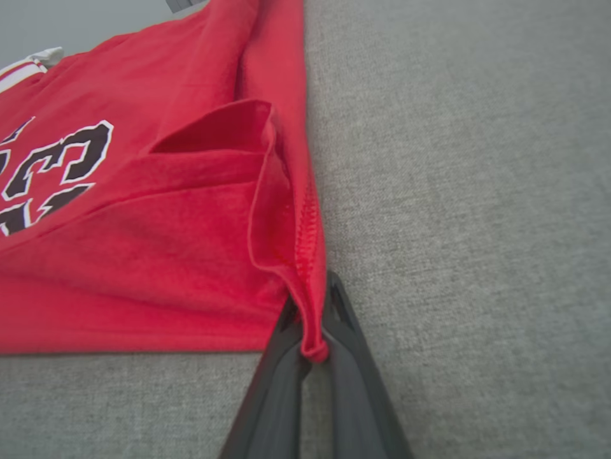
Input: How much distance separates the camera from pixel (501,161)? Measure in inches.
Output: 4
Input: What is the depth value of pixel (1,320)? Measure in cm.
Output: 13
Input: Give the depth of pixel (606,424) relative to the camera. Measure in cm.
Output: 6
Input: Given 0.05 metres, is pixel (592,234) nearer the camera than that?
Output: no
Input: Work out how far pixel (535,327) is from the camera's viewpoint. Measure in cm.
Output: 8
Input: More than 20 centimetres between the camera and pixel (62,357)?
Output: no
